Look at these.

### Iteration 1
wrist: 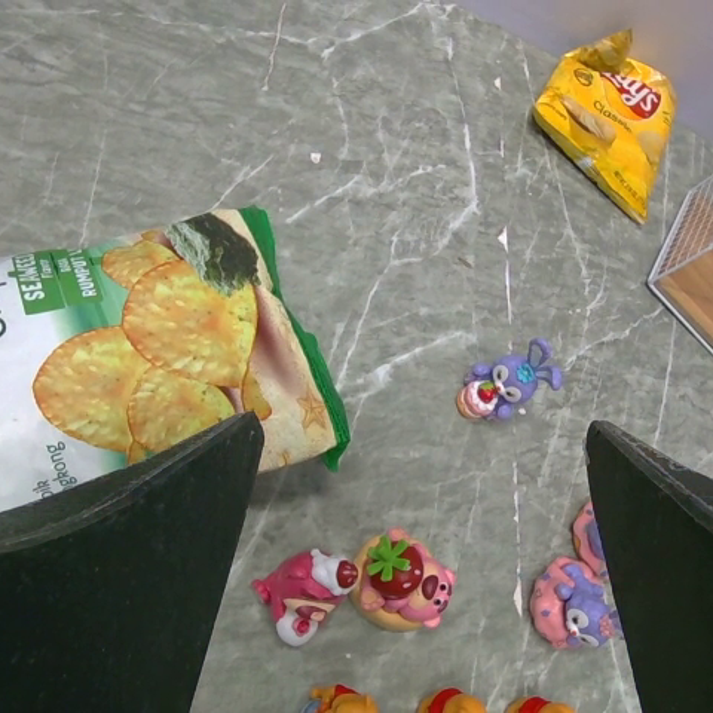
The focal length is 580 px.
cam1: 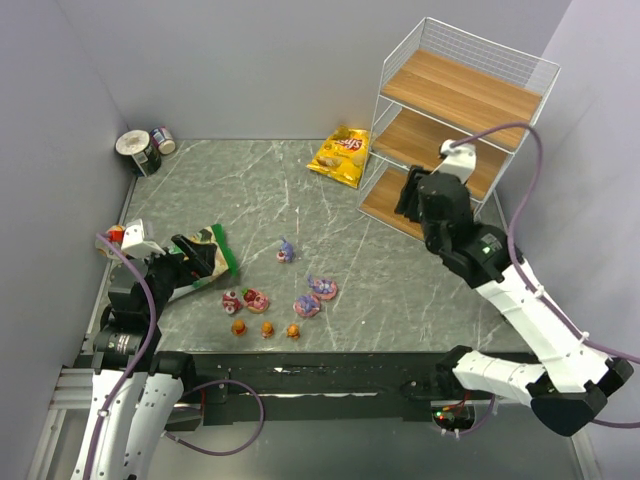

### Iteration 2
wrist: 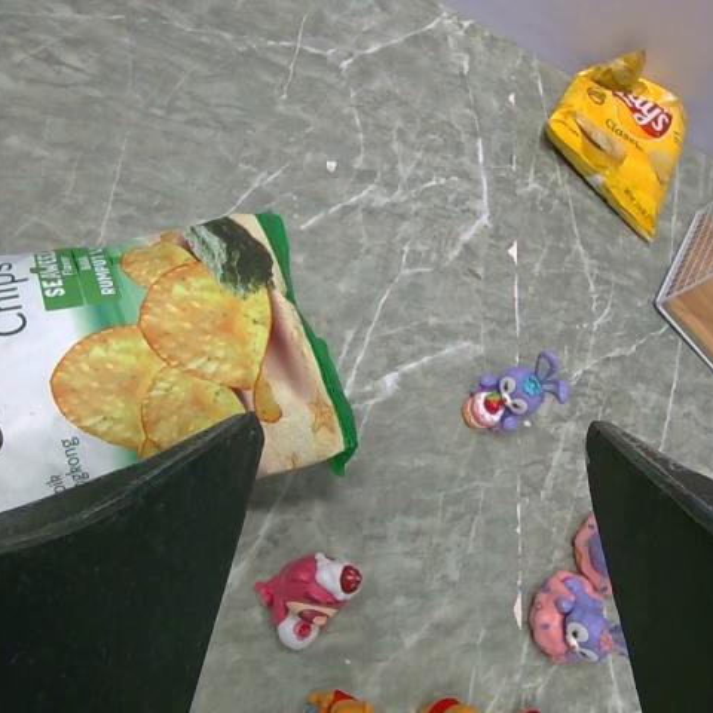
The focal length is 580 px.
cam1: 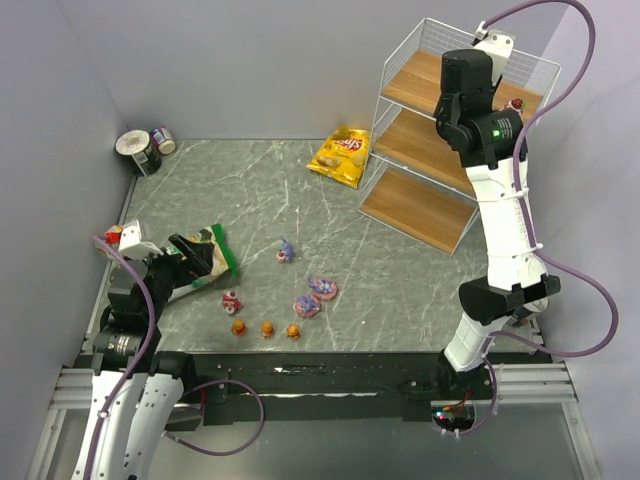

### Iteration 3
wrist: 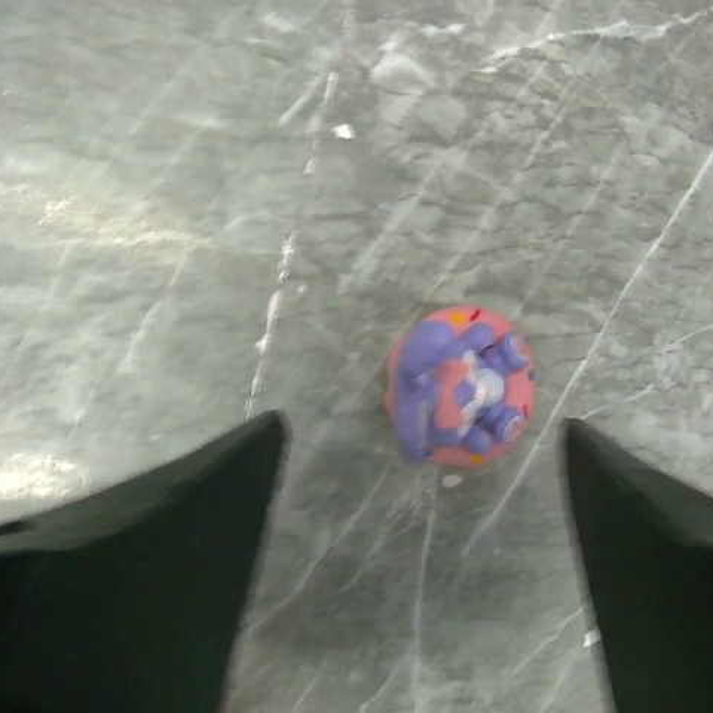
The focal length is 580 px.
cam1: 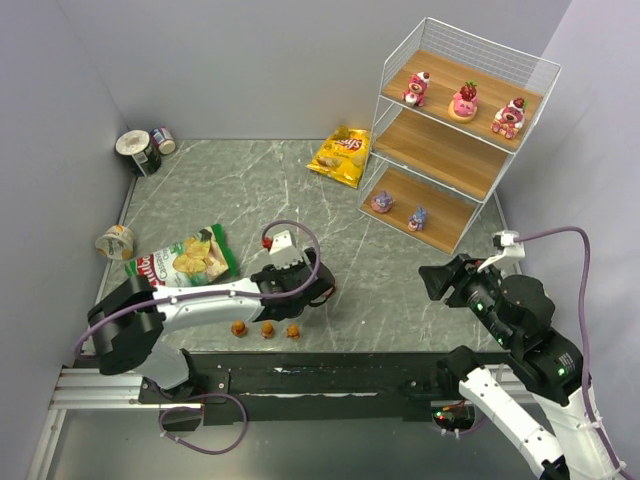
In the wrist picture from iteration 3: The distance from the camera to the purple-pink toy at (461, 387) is 19 cm.
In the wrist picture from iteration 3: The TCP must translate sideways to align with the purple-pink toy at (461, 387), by 1 cm to the right.
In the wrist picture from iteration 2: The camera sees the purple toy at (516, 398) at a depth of 42 cm.
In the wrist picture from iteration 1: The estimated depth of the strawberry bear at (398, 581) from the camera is 32 cm.
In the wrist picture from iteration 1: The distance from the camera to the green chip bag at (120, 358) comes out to 25 cm.
